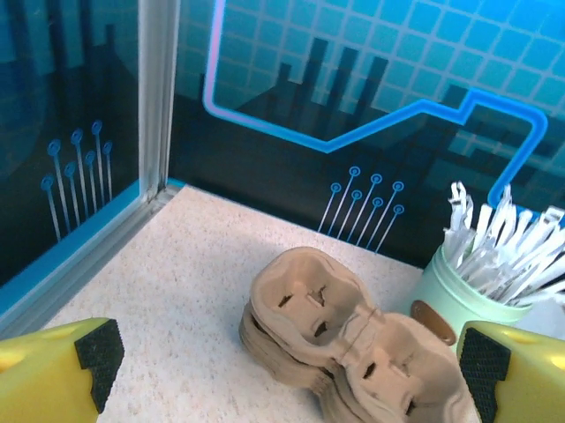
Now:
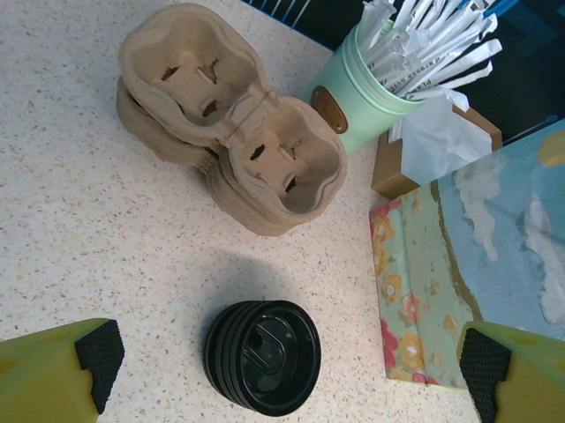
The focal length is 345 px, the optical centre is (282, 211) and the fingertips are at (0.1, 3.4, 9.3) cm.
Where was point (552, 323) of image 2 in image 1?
out of view
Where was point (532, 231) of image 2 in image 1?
out of view
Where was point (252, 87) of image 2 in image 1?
[359, 307]
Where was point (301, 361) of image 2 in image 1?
out of view
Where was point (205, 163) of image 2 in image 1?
[319, 384]
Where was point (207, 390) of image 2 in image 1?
out of view
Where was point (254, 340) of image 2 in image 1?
out of view
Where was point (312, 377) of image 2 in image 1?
out of view
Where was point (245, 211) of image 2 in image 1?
out of view
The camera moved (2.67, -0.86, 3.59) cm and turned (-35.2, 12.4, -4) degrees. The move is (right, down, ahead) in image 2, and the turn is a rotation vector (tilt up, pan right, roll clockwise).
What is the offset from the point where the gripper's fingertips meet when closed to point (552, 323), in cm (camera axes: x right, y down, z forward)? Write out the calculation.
In image 1: out of view, so can't triangulate
Estimated depth: about 25.0 cm
Right of the camera: about 19.8 cm
Down from the camera: about 8.3 cm
From the fingertips = (right, down, depth) - fingertips = (19.8, 8.3, 25.0) - (0.1, 3.4, 9.3) = (19.7, 4.9, 15.7) cm
Between the fingers? no
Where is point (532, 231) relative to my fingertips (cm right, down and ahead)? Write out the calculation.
In image 1: out of view, so can't triangulate
Estimated depth: about 26.8 cm
Right of the camera: about 19.7 cm
Down from the camera: about 1.6 cm
From the fingertips = (right, down, depth) - fingertips = (19.7, 1.6, 26.8) - (0.1, 3.4, 9.3) = (19.6, -1.8, 17.5) cm
Between the fingers? no
